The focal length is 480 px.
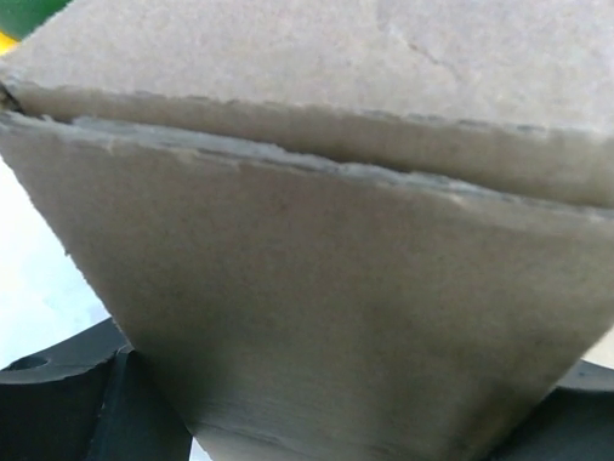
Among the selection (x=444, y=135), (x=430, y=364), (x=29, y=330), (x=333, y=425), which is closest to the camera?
(x=444, y=135)

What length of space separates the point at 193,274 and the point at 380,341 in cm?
2.6

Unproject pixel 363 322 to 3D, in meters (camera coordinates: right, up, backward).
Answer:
(0.007, -0.012, -0.061)

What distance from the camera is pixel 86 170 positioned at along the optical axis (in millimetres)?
52

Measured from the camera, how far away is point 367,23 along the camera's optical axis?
0.05m

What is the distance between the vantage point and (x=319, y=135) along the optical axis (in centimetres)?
4.6

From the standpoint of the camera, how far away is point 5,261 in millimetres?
262

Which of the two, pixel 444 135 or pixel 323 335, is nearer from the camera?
pixel 444 135

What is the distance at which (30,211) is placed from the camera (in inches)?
10.81

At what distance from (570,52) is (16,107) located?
59mm

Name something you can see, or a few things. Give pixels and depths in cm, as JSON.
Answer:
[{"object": "cardboard", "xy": [330, 286], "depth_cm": 5.7}]

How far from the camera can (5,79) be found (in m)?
0.05

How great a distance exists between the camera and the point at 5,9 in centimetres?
21.6

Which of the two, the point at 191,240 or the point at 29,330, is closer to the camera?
the point at 191,240

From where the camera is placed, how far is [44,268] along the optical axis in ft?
0.88

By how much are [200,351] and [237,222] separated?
0.04 m

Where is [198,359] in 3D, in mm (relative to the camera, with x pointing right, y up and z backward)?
(-17, -21, -76)
